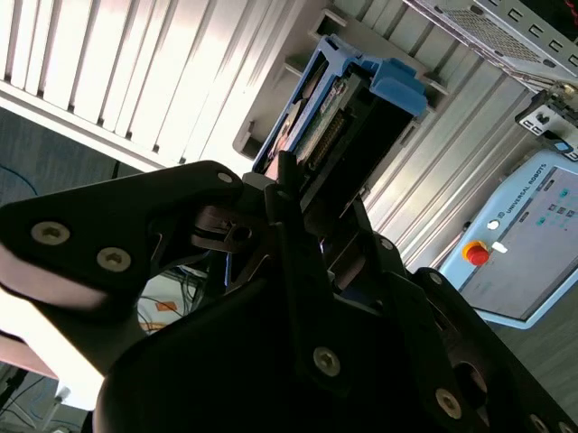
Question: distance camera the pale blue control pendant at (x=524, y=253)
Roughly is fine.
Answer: Roughly 56 cm from the viewpoint.

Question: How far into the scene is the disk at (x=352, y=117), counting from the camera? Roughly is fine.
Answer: Estimated at 13 cm.

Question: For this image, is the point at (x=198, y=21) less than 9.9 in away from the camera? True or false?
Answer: False

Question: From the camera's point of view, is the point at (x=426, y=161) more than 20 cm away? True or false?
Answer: True

